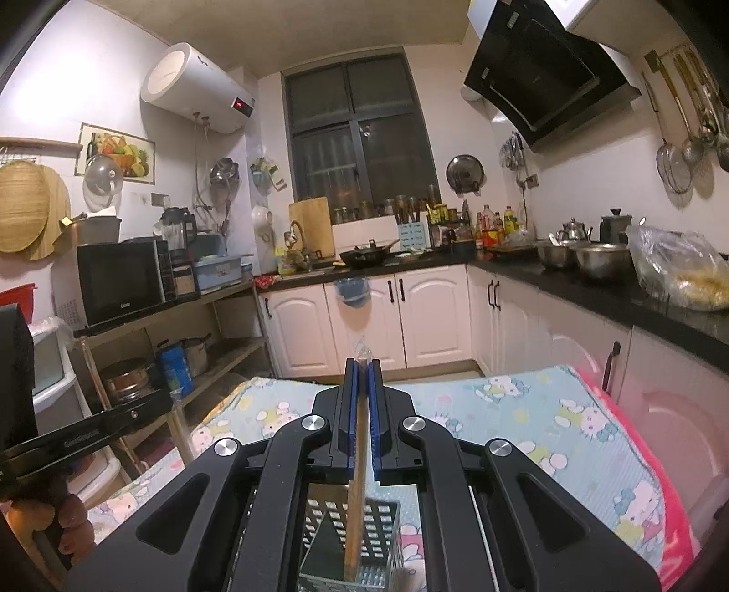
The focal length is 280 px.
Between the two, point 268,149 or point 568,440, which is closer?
point 568,440

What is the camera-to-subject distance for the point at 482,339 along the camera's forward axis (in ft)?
4.472

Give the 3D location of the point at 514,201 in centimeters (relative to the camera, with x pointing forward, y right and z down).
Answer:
(169.9, 108.6, -70.3)

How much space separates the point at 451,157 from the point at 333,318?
1.488 metres

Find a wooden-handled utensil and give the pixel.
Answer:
(356, 524)

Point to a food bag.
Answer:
(679, 273)

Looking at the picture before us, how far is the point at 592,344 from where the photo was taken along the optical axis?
43.3 centimetres

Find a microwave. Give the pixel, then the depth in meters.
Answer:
[123, 282], 0.709 meters

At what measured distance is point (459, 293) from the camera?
59.69 inches

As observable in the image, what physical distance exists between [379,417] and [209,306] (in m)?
1.887

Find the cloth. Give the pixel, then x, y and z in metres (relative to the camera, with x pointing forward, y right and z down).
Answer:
(570, 423), at (0.317, 0.326, 0.195)

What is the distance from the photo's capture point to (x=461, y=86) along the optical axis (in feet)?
5.644

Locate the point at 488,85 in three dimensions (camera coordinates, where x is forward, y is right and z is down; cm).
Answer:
(104.6, 66.9, -113.3)

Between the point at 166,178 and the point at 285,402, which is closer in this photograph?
the point at 285,402

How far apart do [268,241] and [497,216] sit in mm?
1698

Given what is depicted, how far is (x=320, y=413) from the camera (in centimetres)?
8.8

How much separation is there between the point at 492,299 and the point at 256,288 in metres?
1.309

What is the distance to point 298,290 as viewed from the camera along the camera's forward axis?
5.341 feet

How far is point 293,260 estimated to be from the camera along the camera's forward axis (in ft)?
6.512

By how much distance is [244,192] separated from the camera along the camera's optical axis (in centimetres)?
180.8

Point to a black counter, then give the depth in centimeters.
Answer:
(592, 296), 40.9 centimeters

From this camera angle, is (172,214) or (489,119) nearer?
(172,214)
